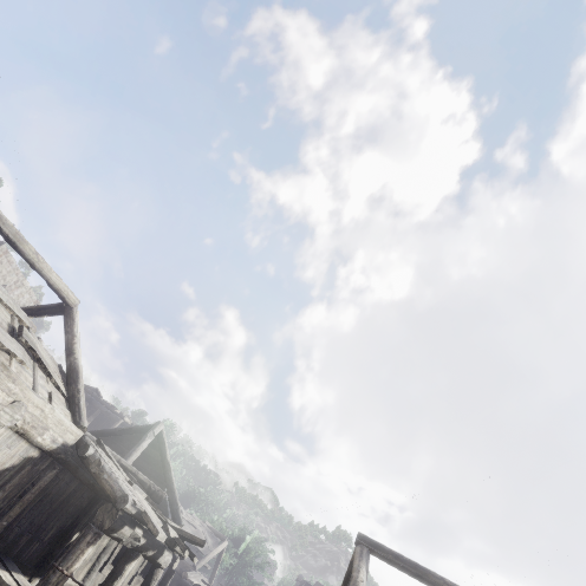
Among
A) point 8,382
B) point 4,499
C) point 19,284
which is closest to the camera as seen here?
point 8,382

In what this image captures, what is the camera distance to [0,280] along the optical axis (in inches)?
1018

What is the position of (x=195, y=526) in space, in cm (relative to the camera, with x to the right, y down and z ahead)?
(-799, 1931, 3043)

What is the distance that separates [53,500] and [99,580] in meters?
5.11

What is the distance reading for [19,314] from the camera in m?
9.66

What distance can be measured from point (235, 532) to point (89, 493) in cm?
3270

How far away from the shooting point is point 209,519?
3736 cm

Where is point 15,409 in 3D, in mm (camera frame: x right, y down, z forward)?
(-6044, 2580, 8289)

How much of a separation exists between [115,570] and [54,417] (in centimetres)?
442

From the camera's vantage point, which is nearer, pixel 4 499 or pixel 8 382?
pixel 8 382

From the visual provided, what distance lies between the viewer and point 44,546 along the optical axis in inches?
395

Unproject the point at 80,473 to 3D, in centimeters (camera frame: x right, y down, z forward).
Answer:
(-585, 502, 1036)

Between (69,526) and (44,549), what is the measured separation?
2.35ft

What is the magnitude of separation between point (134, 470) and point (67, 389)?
421cm

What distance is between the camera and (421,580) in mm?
11418

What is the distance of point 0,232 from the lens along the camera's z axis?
1124 centimetres

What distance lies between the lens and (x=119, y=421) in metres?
33.7

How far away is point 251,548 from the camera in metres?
39.9

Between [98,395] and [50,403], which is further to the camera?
[98,395]

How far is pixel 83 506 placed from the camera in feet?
35.7

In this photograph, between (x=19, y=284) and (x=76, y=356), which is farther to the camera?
(x=19, y=284)

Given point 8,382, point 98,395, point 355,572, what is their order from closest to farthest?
point 8,382
point 355,572
point 98,395

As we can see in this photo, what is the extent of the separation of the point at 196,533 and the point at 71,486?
24.1m
